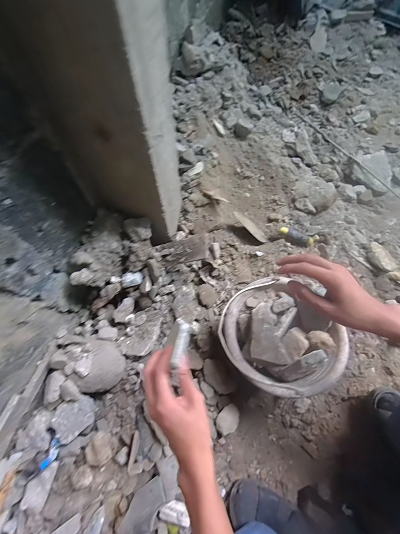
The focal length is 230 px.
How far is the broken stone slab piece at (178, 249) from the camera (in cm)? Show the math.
Edge pixels: (155, 251), (206, 241)
True size ≈ 13.1 cm
Apparent size = sqrt((206 - 155)^2 + (251 - 241)^2) = 52 px
Distance from the camera = focal length * true size / apparent size = 230 * 13.1 / 52 = 57.9 cm
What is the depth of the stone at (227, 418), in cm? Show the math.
Edge pixels: (227, 404), (227, 435)
True size ≈ 7.2 cm
Apparent size = 435 - 404 = 31 px
Distance from the camera = focal length * true size / apparent size = 230 * 7.2 / 31 = 53.4 cm
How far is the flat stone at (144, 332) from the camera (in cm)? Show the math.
Edge pixels: (162, 314), (123, 354)
True size ≈ 13.8 cm
Apparent size = sqrt((162 - 123)^2 + (354 - 314)^2) = 56 px
Distance from the camera = focal length * true size / apparent size = 230 * 13.8 / 56 = 56.7 cm
